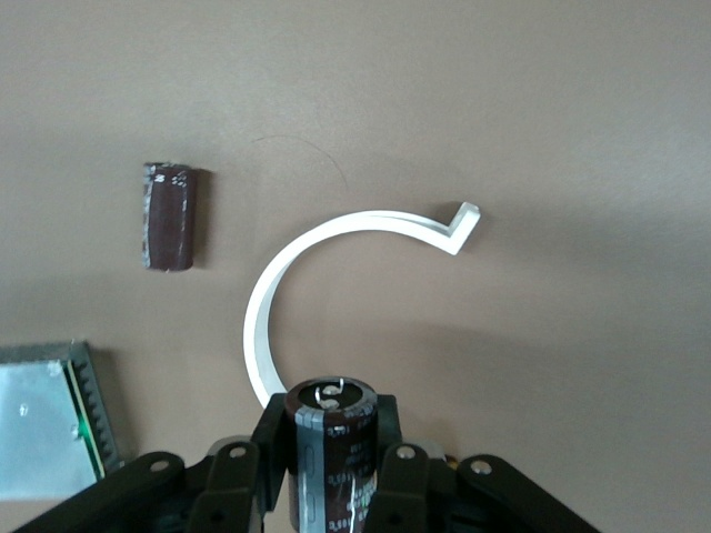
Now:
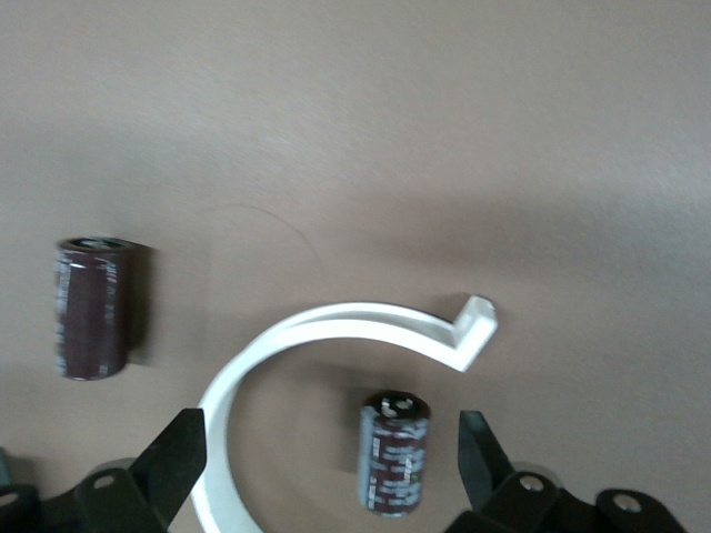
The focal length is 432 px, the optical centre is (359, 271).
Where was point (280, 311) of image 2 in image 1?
[313, 220]
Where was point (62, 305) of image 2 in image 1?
[148, 211]
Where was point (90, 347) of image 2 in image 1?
[168, 245]
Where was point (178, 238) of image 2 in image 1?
[233, 162]
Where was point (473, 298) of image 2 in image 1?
[464, 203]
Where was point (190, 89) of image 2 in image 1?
[245, 43]
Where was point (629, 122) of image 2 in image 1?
[582, 66]
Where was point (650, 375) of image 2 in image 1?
[599, 266]
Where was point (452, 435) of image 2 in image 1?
[447, 318]
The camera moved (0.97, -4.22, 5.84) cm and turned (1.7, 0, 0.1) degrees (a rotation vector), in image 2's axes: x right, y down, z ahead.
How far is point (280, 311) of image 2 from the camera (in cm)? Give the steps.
Same point in image 1: (313, 220)
Lens distortion: small
Without the rotation = (313, 220) rotated by (-1.7, 0, -0.1) degrees = (313, 233)
Disparity in y = 233 - 311 = -78 px
Pixels from centre = 233 - 271 = -38 px
Depth = (focal length * move down - pixels from centre * move ahead) / disparity = (432 * (-4.22) - (-38) * 5.84) / (-78) = (-1823.04 - (-221.92)) / (-78) = -1601.12 / (-78) = 20.5 cm
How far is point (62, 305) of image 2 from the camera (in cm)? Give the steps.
Same point in image 1: (148, 211)
Lens distortion: small
Without the rotation = (148, 211) rotated by (-1.7, 0, -0.1) degrees = (149, 224)
Disparity in x = 149 - 62 = 87 px
Pixels from centre = 149 - 359 = -210 px
Depth = (focal length * move right - pixels from centre * move ahead) / disparity = (432 * 0.97 - (-210) * 5.84) / 87 = (419.04 - (-1226.4)) / 87 = 1645.44 / 87 = 18.9 cm
